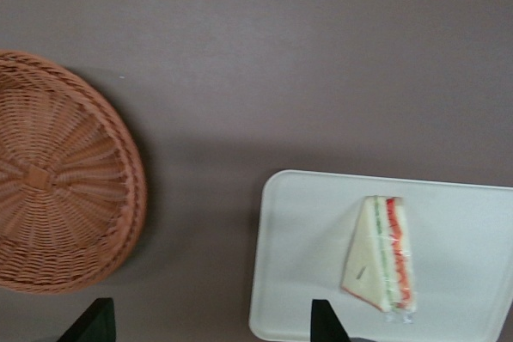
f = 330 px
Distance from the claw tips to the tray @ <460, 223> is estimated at 428 mm.
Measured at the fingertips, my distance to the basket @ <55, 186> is 354 mm.
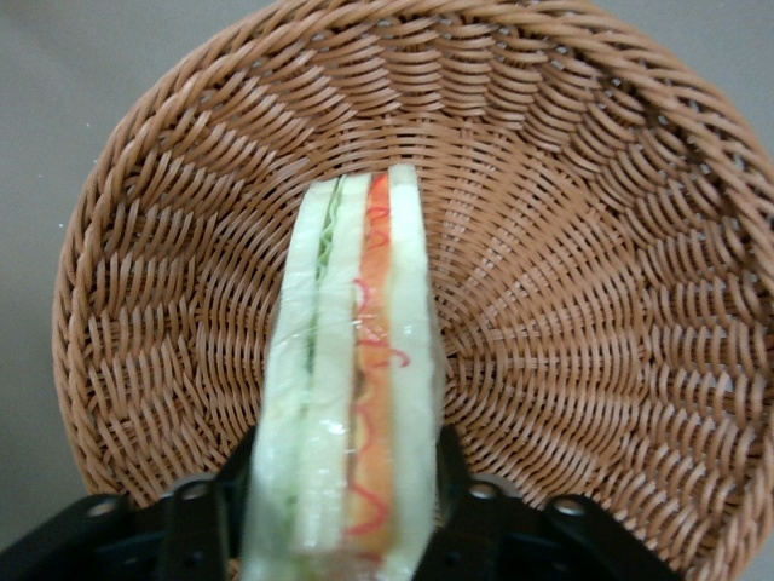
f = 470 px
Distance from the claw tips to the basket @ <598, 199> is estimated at 145 mm.
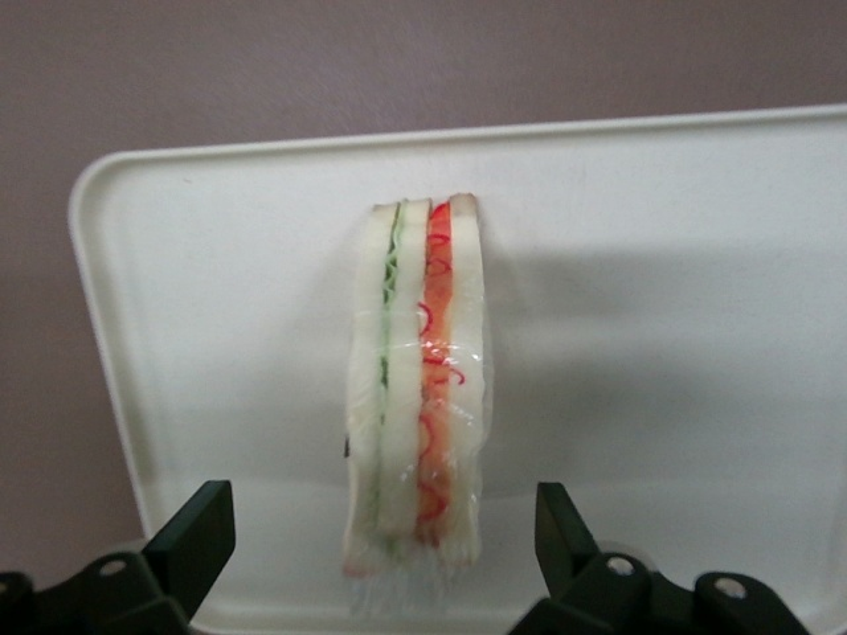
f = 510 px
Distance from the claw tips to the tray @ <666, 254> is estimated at 160 mm.
